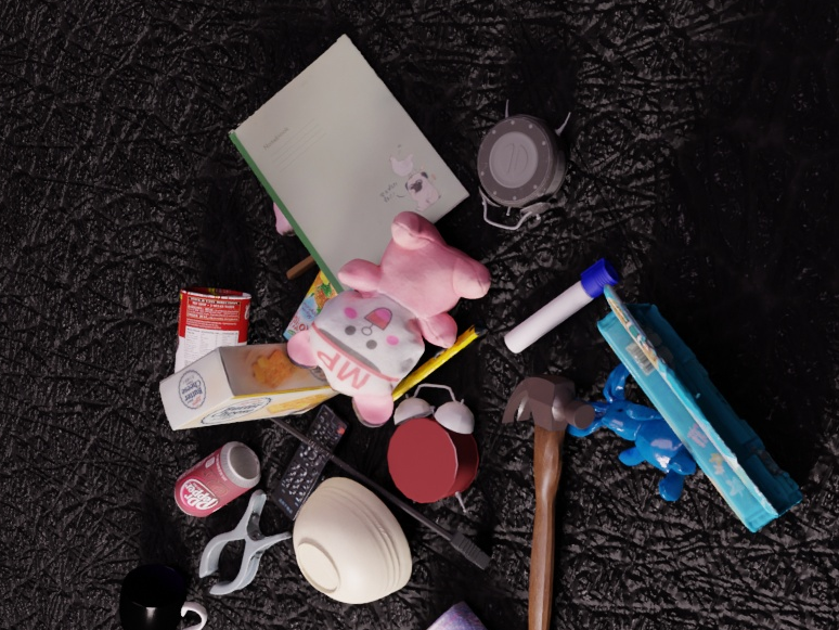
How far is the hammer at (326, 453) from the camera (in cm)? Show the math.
Edges: (278, 419), (489, 565)
Actual span across the line of sight ≈ 28.8 cm
Span in pixels = √((489 − 278)² + (565 − 419)²) = 257 px
Focal length ≈ 990 px
Distance from the camera = focal length × actual span ÷ span in pixels = 990 × 28.8 ÷ 257 = 110.9 cm
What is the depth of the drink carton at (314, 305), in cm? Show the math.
Edges: (324, 273), (286, 340)
Actual span across the line of sight ≈ 9.0 cm
Span in pixels = √((324 − 286)² + (340 − 273)²) = 77 px
Distance from the camera = focal length × actual span ÷ span in pixels = 990 × 9.0 ÷ 77 = 115.7 cm
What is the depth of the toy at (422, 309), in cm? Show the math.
Edges: (450, 245), (330, 385)
Actual span across the line of sight ≈ 19.5 cm
Span in pixels = √((450 − 330)² + (385 − 245)²) = 184 px
Distance from the camera = focal length × actual span ÷ span in pixels = 990 × 19.5 ÷ 184 = 104.9 cm
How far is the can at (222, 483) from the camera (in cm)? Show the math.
Edges: (177, 506), (256, 454)
Actual span across the line of sight ≈ 12.0 cm
Span in pixels = √((256 − 177)² + (506 − 454)²) = 95 px
Distance from the camera = focal length × actual span ÷ span in pixels = 990 × 12.0 ÷ 95 = 125.1 cm
